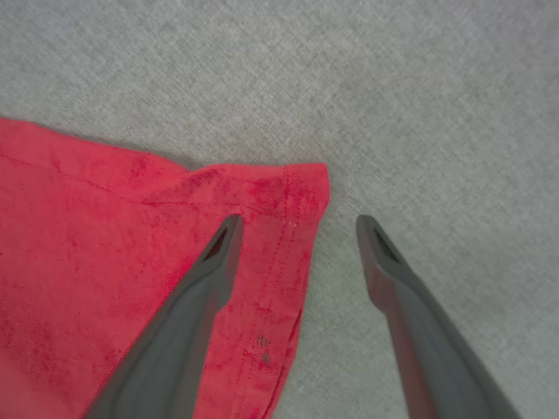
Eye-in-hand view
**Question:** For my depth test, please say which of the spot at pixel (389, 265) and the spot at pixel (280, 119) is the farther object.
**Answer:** spot at pixel (280, 119)

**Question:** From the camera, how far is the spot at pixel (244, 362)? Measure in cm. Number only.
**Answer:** 14.2

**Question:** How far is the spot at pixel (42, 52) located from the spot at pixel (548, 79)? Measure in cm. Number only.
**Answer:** 21.8

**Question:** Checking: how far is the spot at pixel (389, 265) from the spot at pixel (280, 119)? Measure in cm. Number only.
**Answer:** 7.3

